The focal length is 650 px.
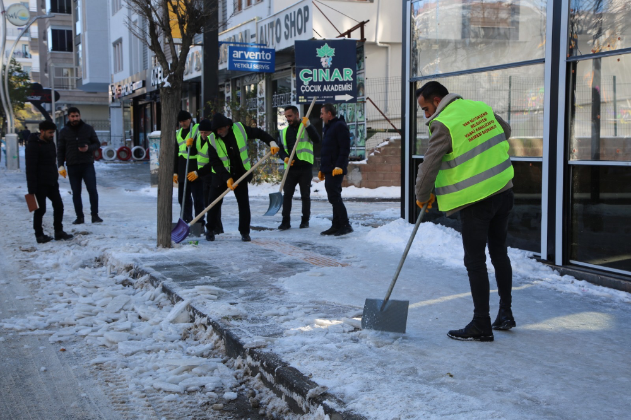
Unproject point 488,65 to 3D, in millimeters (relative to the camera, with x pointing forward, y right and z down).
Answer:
(7977, 2112, -1758)

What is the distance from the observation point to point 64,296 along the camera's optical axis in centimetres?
636

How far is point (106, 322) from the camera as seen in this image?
547 cm

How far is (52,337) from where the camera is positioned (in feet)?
16.8

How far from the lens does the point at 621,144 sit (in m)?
6.33

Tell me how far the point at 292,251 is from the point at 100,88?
49.1 m

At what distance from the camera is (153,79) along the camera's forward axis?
28.6 m

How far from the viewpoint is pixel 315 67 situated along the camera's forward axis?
1209cm

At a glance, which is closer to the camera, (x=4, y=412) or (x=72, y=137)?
(x=4, y=412)

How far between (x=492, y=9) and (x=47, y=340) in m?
6.26

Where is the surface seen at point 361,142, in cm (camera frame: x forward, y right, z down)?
(1891, 134, -194)

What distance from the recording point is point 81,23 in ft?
170

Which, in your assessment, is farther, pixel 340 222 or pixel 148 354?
pixel 340 222

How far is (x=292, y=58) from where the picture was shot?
21516 mm

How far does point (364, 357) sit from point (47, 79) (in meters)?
78.3

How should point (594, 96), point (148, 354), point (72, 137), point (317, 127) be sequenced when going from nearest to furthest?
point (148, 354)
point (594, 96)
point (72, 137)
point (317, 127)

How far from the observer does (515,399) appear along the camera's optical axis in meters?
3.46

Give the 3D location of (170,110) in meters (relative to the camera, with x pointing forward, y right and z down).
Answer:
(8.17, -1.82, -1.25)

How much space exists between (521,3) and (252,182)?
1140cm

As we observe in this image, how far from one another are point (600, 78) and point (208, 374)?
15.7 feet

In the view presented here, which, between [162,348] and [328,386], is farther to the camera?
[162,348]

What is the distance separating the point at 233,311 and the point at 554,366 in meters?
2.45

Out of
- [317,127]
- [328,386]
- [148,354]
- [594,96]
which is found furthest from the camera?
[317,127]
